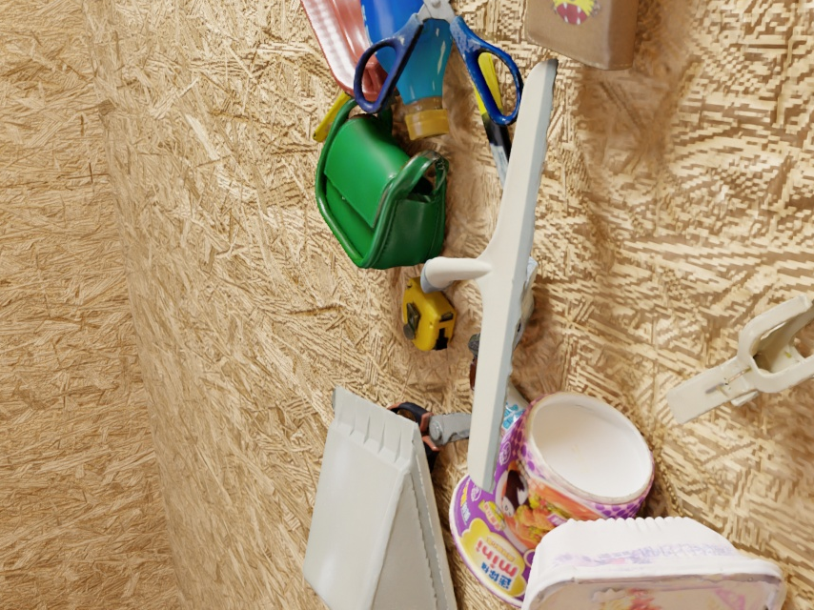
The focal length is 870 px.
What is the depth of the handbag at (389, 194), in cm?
72.4
